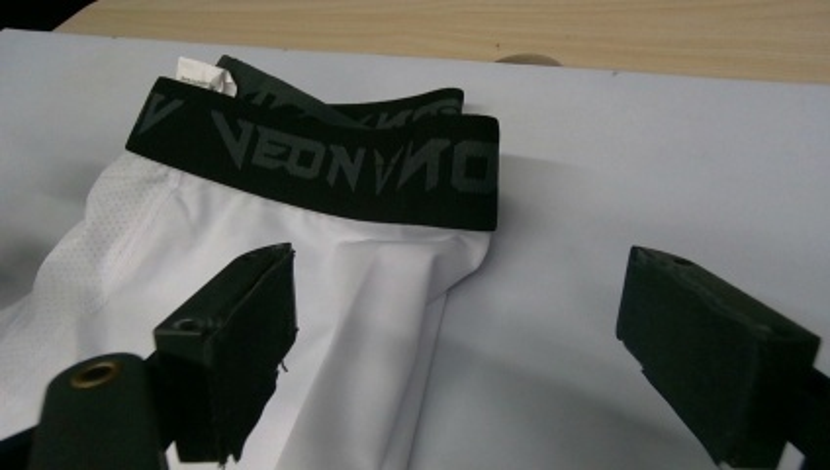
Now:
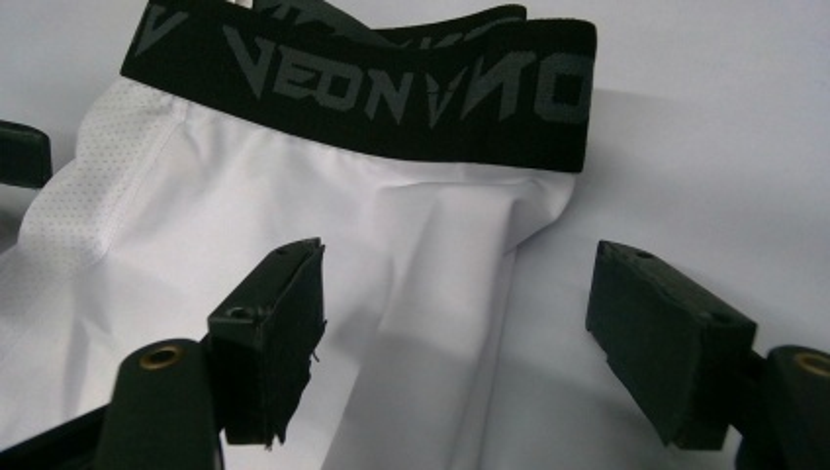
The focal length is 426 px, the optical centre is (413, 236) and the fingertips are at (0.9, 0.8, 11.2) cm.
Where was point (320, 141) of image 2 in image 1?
[290, 204]
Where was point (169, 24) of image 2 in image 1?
[167, 109]
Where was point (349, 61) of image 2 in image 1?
[314, 138]
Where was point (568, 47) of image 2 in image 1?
[475, 136]
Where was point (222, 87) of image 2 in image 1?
[209, 159]
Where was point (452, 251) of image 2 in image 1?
[386, 297]
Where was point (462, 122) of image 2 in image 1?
[398, 191]
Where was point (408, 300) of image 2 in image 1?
[349, 337]
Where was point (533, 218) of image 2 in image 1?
[455, 269]
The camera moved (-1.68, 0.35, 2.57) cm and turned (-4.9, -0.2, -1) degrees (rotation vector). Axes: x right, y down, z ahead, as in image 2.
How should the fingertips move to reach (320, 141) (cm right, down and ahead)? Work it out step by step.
Same point in image 1: (290, 204)
Lens distortion: small
Without the rotation = (290, 204) rotated by (4.9, 0.2, 1) degrees = (291, 165)
Disparity in x = 291 - 320 = -29 px
Pixels from centre = 291 - 413 = -122 px
Depth = (focal length * move right - pixels from centre * move ahead) / disparity = (426 * (-1.68) - (-122) * 2.57) / (-29) = (-715.68 - (-313.54)) / (-29) = -402.14 / (-29) = 13.9 cm
Right of the camera = (x - centre x) * depth / focal length = (320 - 413) * 13.9 / 426 = -3.0 cm
Down from the camera = (y - centre y) * depth / focal length = (141 - 236) * 13.9 / 426 = -3.1 cm
From the fingertips = (right, down, depth) - fingertips = (-3.0, -3.1, 13.9) - (0.9, 0.8, 11.2) = (-3.9, -3.9, 2.7) cm
If I closed now, would that point be between the fingertips? no
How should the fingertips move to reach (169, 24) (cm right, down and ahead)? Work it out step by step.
Same point in image 1: (167, 109)
Lens distortion: small
Without the rotation = (167, 109) rotated by (4.9, 0.2, 1) degrees = (164, 64)
Disparity in y = 64 - 24 = 40 px
Pixels from centre = 64 - 236 = -172 px
Depth = (focal length * move down - pixels from centre * move ahead) / disparity = (426 * 0.35 - (-172) * 2.57) / 40 = (149.1 - (-442.04)) / 40 = 591.14 / 40 = 14.8 cm
Right of the camera: about -8.6 cm
Down from the camera: about -7.5 cm
From the fingertips = (right, down, depth) - fingertips = (-8.6, -7.5, 14.8) - (0.9, 0.8, 11.2) = (-9.5, -8.3, 3.6) cm
If I closed now, would that point be between the fingertips? no
